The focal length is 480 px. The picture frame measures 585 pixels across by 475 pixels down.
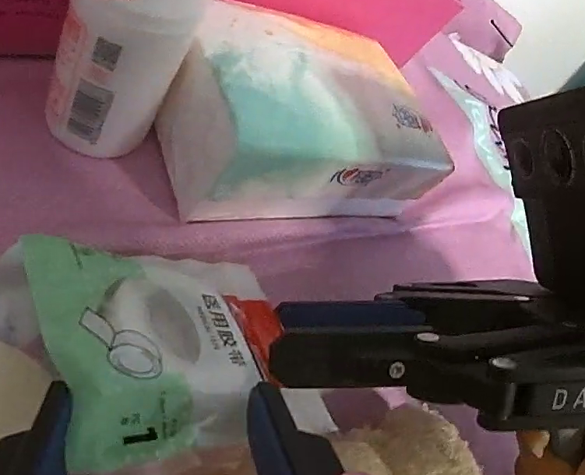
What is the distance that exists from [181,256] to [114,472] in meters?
0.083

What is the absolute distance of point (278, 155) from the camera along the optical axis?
0.155m

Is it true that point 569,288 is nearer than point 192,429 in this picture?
No

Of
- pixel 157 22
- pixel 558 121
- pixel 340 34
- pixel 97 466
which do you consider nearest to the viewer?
pixel 97 466

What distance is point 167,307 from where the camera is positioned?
0.425 ft

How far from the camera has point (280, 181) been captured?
170 mm

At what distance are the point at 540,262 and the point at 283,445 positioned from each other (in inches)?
5.55

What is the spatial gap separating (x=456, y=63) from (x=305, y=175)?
360 mm

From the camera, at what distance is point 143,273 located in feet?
0.432

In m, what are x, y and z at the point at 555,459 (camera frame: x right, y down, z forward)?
(0.112, 0.082, 0.157)

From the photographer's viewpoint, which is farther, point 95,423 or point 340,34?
point 340,34

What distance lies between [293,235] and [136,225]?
6.8 centimetres

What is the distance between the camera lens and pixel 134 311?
122 mm

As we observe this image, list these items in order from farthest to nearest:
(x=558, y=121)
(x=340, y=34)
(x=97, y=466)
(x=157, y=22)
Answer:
(x=340, y=34) → (x=558, y=121) → (x=157, y=22) → (x=97, y=466)

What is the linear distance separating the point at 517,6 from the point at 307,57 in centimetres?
58.1

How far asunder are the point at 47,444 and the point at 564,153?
0.179 meters

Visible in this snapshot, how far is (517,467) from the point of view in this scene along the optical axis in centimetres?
19.3

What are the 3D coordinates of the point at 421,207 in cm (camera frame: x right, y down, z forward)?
(7.6, -1.8, 27.2)

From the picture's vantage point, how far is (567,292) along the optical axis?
0.161m

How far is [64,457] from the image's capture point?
0.284 feet

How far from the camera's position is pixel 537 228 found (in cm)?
17.7

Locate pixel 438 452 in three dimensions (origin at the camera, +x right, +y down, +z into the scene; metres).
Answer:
(0.053, 0.069, 0.145)

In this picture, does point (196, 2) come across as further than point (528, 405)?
Yes
